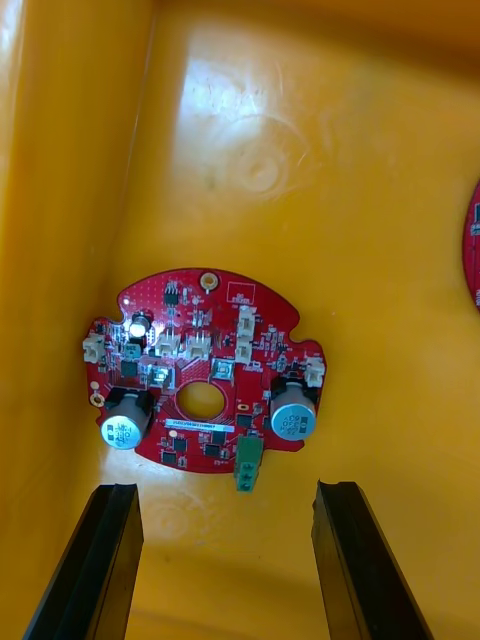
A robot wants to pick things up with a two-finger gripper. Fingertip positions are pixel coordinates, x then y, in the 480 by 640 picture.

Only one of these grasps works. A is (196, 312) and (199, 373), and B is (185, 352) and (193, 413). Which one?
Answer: A

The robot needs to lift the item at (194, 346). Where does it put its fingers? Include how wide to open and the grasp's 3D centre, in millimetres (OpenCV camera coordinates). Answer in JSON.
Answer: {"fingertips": [[182, 307], [183, 376]], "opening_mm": 28, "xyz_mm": [-17, 12, 144]}

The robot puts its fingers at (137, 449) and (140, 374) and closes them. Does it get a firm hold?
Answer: Yes

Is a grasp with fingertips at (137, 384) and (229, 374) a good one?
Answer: No

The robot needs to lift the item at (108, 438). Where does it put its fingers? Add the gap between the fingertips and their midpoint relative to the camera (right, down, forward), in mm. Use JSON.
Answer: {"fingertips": [[123, 459], [133, 358]], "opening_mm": 49, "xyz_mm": [-40, 40, 154]}

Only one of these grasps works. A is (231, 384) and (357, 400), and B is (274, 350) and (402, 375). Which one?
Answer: A

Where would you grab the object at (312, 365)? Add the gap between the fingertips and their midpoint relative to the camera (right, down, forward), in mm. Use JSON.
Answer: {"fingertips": [[240, 397], [351, 396]], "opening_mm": 41, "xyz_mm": [24, 32, 147]}

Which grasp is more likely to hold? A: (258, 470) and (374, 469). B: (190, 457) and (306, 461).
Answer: B

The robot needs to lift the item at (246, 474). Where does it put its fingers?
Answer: [[209, 451], [285, 460]]

